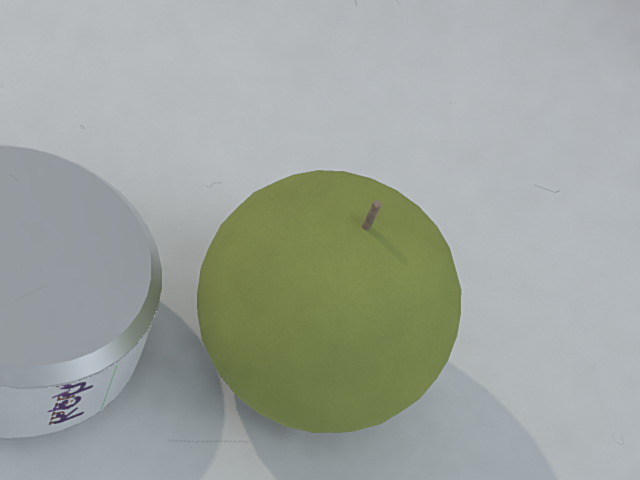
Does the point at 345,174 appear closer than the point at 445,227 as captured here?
Yes

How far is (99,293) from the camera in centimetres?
48.1

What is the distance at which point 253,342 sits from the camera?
1.548 ft

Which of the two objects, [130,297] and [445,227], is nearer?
[130,297]

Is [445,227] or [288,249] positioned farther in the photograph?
[445,227]

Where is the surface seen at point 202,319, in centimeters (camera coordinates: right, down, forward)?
(-3.3, 2.3, 48.9)

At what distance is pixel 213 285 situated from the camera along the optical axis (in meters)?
0.483

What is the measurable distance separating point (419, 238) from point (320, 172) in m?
0.037

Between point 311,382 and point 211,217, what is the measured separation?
0.103 m

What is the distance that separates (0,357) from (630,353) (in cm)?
22.0

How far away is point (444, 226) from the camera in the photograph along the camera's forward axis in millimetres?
584

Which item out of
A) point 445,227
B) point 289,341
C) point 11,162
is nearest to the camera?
point 289,341

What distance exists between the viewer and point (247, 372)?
478mm

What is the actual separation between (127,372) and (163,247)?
0.063 m

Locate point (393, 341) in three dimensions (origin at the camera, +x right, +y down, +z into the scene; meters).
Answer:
(0.020, 0.028, 0.470)

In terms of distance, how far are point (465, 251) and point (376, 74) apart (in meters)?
0.081

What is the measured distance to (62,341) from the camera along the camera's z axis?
0.467 m

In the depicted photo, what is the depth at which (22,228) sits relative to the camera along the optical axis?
1.597 feet

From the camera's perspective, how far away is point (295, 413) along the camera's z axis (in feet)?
1.577

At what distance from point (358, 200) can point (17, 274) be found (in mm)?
97

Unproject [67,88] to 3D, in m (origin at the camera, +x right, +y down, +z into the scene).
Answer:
(-0.084, -0.050, 0.573)

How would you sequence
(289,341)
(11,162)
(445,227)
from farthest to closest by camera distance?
(445,227) → (11,162) → (289,341)

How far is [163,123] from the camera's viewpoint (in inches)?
22.66
